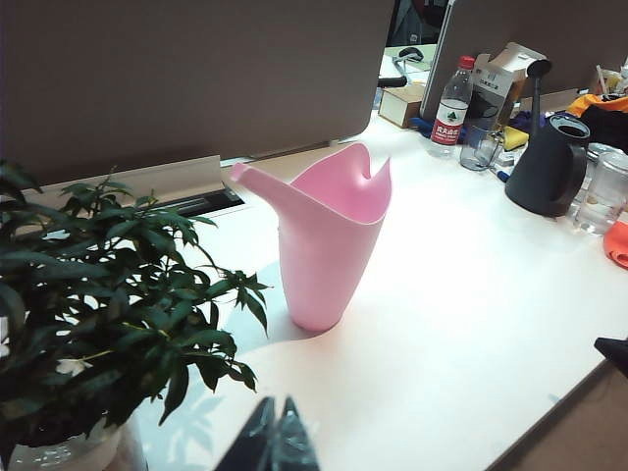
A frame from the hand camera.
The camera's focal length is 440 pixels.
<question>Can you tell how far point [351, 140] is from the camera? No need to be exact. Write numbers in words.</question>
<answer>one hundred fourteen centimetres</answer>
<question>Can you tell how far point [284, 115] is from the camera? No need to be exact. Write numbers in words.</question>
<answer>ninety-four centimetres</answer>
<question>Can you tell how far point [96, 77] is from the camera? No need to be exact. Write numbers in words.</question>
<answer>sixty-seven centimetres</answer>
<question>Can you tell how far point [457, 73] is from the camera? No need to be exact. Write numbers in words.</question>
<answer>one hundred nine centimetres</answer>
